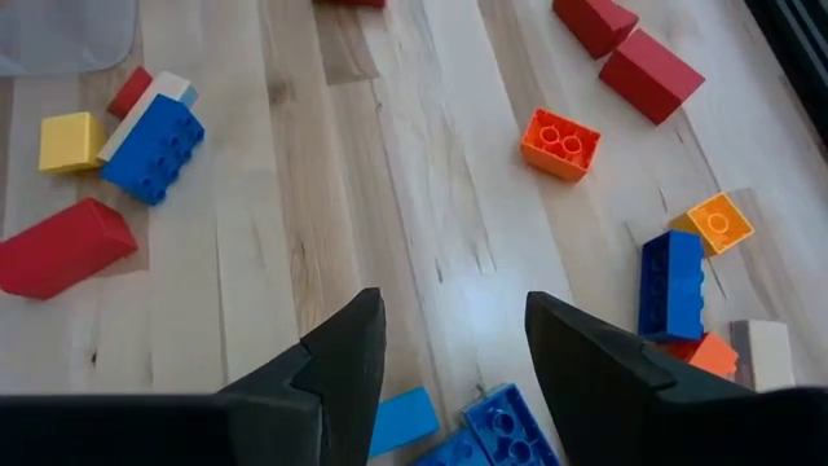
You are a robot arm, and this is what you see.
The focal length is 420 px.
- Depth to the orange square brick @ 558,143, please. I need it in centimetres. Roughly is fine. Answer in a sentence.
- The orange square brick @ 558,143 is at a depth of 29 centimetres.
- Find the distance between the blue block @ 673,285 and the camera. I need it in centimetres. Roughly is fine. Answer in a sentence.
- The blue block @ 673,285 sits 25 centimetres from the camera.
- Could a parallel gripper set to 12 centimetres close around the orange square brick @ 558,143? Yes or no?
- Yes
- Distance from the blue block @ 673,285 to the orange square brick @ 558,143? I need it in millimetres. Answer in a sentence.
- The vector from the orange square brick @ 558,143 to the blue block @ 673,285 has a length of 114 millimetres.
